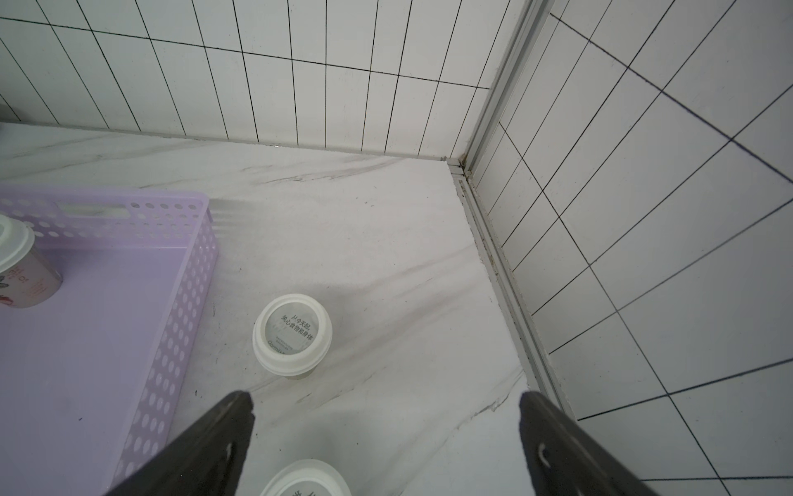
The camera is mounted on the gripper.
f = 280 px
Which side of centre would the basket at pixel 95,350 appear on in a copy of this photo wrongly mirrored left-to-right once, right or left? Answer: right
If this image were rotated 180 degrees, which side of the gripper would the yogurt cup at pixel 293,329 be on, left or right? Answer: right
